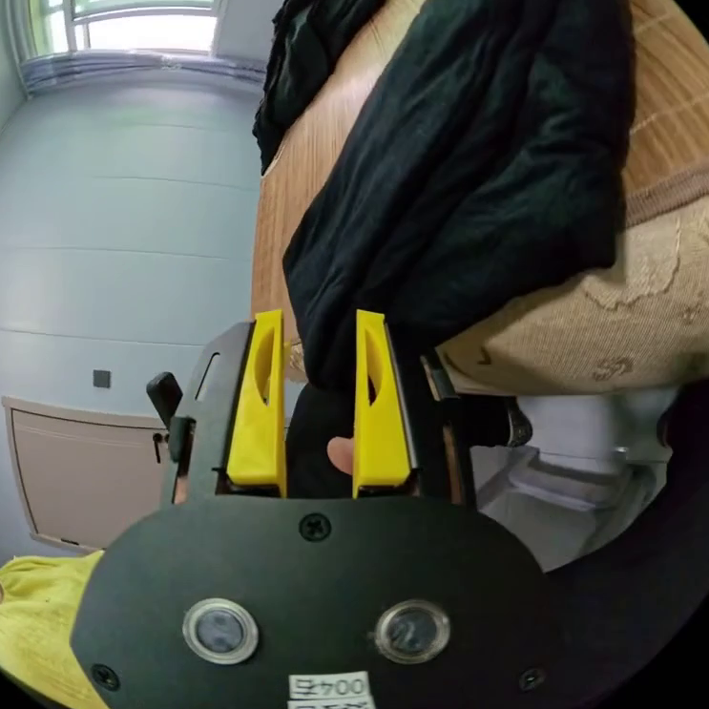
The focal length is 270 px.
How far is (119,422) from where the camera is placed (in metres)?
1.15

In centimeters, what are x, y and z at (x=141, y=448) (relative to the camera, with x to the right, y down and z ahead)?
(-120.9, 58.5, 119.7)

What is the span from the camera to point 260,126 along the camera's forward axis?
818mm

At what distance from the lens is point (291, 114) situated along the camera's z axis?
26.21 inches

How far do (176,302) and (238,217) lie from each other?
2.404 ft

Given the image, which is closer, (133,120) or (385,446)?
(385,446)

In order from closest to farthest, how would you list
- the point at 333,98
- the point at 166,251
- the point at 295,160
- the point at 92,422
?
the point at 333,98 → the point at 295,160 → the point at 92,422 → the point at 166,251

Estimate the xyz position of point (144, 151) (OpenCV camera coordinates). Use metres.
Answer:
(-1.551, -1.501, 1.213)

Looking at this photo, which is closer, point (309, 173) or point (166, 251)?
point (309, 173)

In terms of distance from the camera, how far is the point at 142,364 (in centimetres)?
127.7

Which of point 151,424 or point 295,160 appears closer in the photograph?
point 295,160

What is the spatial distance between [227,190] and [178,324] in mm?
1029

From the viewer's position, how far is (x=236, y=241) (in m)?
1.58

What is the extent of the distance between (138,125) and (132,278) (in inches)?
54.99

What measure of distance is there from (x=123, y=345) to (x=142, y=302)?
11.49 inches

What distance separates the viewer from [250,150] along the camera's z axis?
1.61m

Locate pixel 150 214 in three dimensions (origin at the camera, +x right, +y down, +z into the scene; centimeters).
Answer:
(-135.7, -91.7, 128.7)

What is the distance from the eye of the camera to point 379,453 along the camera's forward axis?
0.232 feet

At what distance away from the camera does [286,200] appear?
67.4cm

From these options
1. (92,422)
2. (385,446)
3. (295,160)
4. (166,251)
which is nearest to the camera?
(385,446)

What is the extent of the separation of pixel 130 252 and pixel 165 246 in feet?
0.81

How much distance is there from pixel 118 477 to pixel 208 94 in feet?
10.05

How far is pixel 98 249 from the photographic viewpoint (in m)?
1.12
